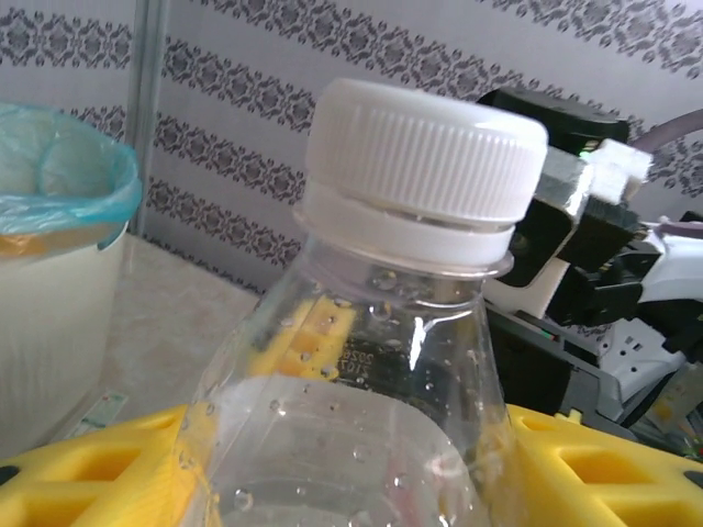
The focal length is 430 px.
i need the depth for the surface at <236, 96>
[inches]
29.7 inches.
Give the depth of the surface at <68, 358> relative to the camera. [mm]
428 millimetres.
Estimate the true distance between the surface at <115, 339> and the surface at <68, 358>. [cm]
20.8 centimetres.
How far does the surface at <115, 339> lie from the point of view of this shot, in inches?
24.7 inches.
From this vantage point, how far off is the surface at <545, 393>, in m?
0.155 metres.
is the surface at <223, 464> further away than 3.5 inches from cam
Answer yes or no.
No.
